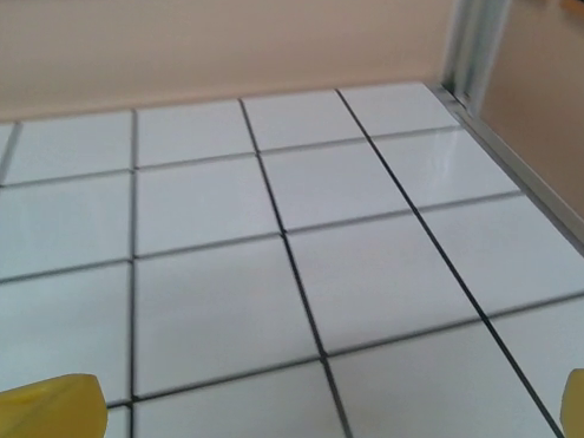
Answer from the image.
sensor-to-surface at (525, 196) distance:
0.354 metres
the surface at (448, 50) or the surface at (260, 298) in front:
The surface at (260, 298)
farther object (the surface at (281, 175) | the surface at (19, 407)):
The surface at (281, 175)
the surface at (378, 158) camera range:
0.392 metres
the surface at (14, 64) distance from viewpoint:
0.437 metres
